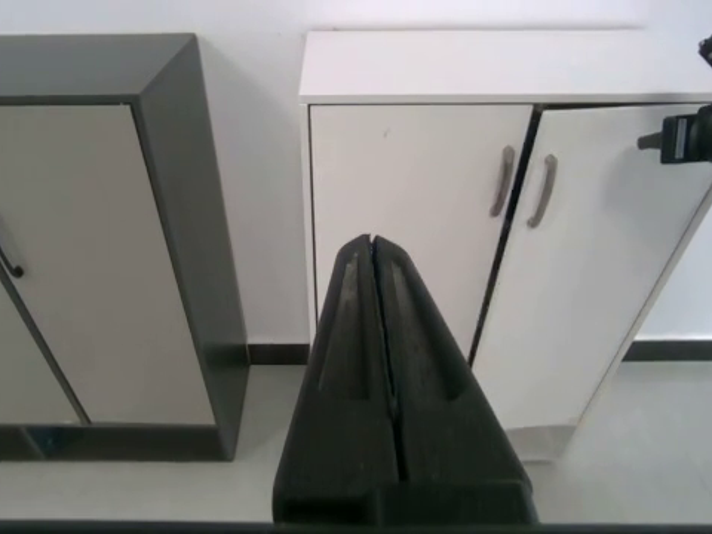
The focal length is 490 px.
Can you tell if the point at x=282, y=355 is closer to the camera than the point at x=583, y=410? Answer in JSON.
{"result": false}
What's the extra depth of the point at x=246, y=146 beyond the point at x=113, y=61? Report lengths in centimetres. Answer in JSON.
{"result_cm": 25.9}
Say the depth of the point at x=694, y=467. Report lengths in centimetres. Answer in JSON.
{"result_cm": 115.9}
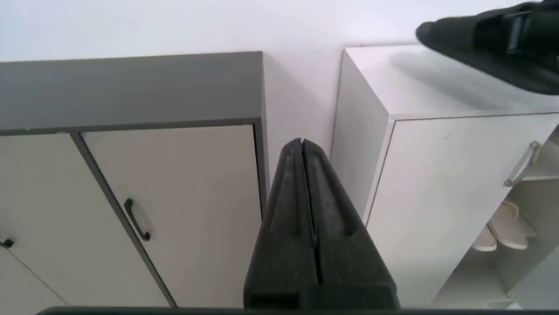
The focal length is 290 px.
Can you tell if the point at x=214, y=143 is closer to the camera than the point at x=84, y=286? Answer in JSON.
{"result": true}
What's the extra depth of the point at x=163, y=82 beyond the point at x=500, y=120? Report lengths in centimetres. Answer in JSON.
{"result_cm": 9.2}
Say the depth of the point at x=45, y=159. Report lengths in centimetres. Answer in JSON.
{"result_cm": 46.1}
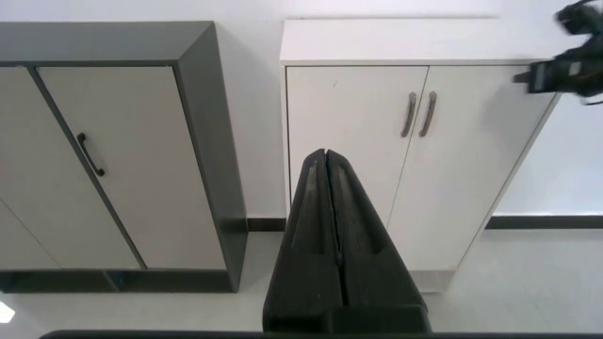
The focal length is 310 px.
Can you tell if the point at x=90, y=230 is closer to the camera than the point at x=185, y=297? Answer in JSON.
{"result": true}
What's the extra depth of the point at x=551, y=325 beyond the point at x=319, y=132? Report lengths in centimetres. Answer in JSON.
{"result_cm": 35.9}
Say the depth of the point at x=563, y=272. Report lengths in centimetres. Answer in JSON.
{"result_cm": 119.0}
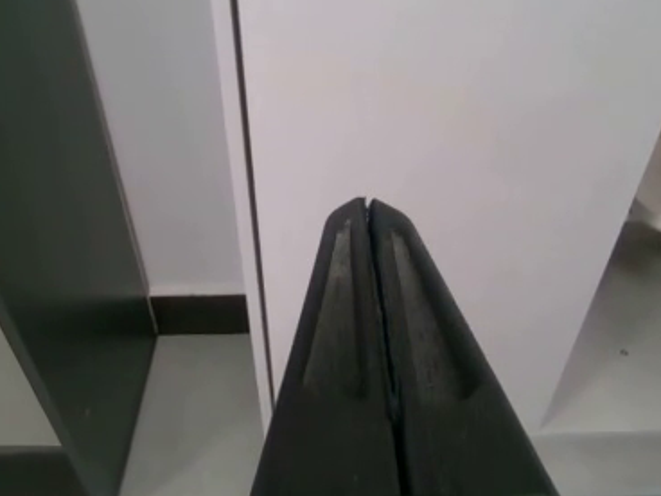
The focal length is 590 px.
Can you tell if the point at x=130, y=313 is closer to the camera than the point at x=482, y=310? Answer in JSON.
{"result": false}
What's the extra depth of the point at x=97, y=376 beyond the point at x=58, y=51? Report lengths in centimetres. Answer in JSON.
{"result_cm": 9.9}
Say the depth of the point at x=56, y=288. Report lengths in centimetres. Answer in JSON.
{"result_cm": 55.4}
